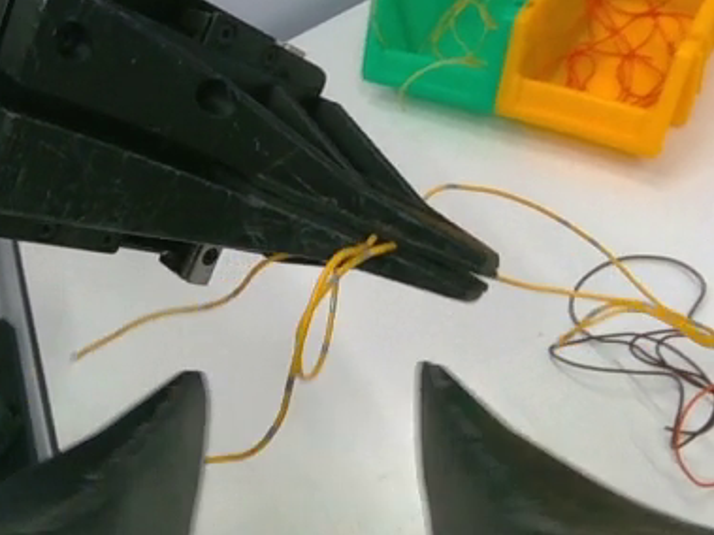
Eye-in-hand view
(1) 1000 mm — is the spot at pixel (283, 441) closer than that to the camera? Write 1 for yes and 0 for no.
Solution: 1
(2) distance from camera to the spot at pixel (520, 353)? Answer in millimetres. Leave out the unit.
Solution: 457
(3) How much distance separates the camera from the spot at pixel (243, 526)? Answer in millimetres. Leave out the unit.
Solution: 433
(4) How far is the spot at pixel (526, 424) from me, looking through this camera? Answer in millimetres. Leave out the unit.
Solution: 430
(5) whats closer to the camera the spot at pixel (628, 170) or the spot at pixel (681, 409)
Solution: spot at pixel (681, 409)
